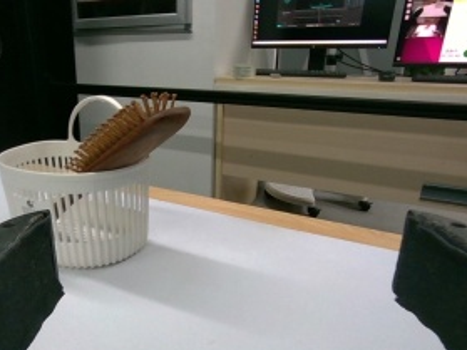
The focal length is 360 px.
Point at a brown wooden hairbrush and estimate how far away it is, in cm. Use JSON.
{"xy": [124, 139], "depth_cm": 30.1}
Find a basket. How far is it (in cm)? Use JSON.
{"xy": [94, 201], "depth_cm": 32.9}
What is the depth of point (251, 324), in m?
0.289
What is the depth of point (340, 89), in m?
1.267
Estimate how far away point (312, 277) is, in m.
0.352
